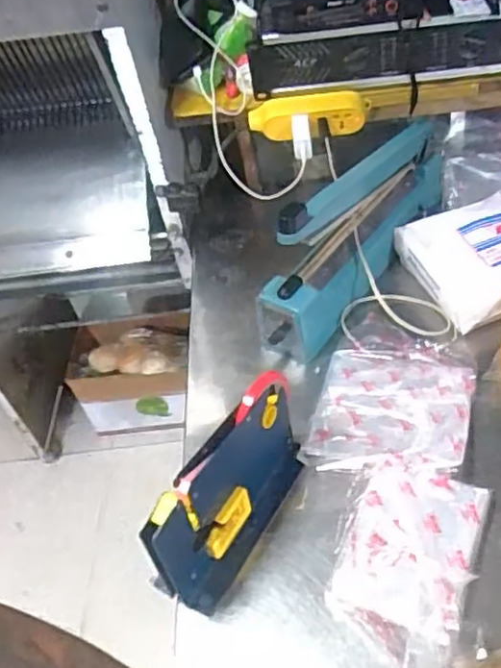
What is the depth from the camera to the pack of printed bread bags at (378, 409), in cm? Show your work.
Edge pixels: (314, 409), (471, 409)
Actual size across the view ≈ 18.4 cm
Apparent size = 471 - 314 = 157 px
Focal length ≈ 660 px
Depth = focal length × actual size / apparent size = 660 × 18.4 / 157 = 77.4 cm
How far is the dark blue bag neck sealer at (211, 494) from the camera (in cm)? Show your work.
Edge pixels: (287, 387), (162, 589)
Actual size across the view ≈ 24.3 cm
Apparent size = √((287 - 162)² + (589 - 387)²) = 238 px
Depth = focal length × actual size / apparent size = 660 × 24.3 / 238 = 67.4 cm
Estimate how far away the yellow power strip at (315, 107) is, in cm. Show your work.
Edge pixels: (247, 122), (367, 110)
Actual size across the view ≈ 17.8 cm
Apparent size = √((367 - 247)² + (122 - 110)²) = 121 px
Depth = focal length × actual size / apparent size = 660 × 17.8 / 121 = 97.1 cm
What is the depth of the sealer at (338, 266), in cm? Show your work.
Edge pixels: (432, 122), (261, 335)
Actual size across the view ≈ 38.5 cm
Apparent size = √((432 - 261)² + (335 - 122)²) = 273 px
Depth = focal length × actual size / apparent size = 660 × 38.5 / 273 = 93.1 cm
